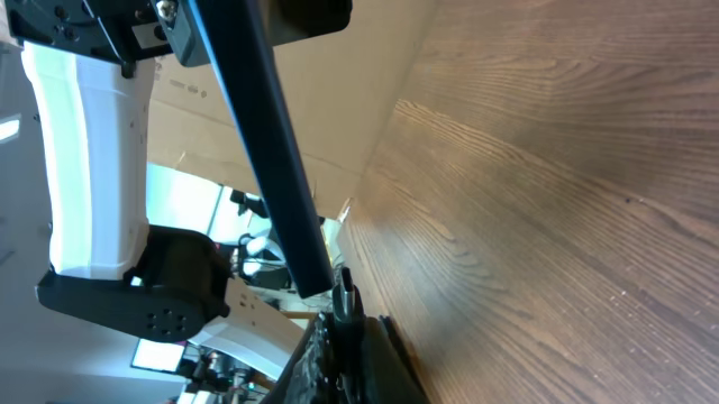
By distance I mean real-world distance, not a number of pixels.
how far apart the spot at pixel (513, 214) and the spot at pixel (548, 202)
5.2 cm
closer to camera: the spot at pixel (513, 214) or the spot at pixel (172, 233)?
the spot at pixel (172, 233)
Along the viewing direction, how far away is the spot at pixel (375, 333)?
8.0 cm
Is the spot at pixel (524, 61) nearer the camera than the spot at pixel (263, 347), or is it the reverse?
the spot at pixel (263, 347)
